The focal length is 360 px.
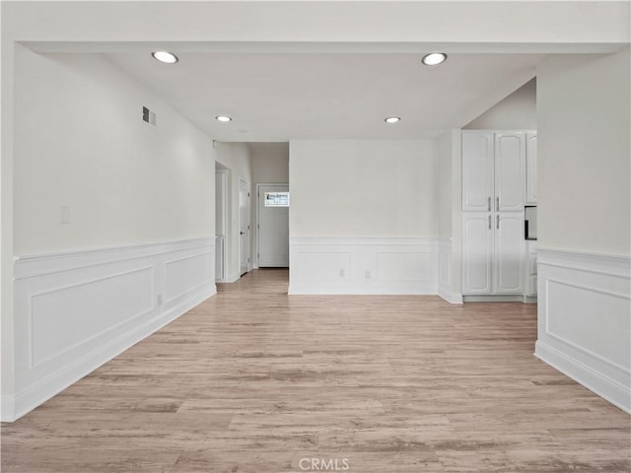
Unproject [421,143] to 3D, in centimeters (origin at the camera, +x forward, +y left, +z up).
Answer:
(530, -158, 139)

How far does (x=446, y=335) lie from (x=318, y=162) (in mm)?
3093

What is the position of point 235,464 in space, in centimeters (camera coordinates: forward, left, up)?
(154, 35, -99)

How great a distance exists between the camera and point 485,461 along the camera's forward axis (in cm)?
155

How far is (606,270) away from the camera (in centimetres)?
212

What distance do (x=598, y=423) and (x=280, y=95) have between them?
11.0 ft

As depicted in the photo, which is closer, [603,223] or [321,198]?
[603,223]

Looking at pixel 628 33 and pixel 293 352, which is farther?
pixel 293 352

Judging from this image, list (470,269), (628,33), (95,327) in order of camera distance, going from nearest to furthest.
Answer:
1. (628,33)
2. (95,327)
3. (470,269)

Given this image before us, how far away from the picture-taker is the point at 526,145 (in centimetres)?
457

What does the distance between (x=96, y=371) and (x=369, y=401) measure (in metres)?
1.90

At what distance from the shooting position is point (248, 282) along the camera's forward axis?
21.6ft

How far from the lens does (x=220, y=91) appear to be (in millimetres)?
3357

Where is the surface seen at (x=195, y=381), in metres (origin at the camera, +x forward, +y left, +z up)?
(2.34, 0.79, -0.95)

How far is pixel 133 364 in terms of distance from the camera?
2.64 meters

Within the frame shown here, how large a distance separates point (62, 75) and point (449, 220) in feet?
14.3

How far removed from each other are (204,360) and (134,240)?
1240mm

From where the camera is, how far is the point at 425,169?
532 cm

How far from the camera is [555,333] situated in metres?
2.59

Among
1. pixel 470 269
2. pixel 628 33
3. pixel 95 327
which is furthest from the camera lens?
pixel 470 269

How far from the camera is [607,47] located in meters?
2.02

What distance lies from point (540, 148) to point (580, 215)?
0.67m

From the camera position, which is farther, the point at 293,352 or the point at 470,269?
the point at 470,269
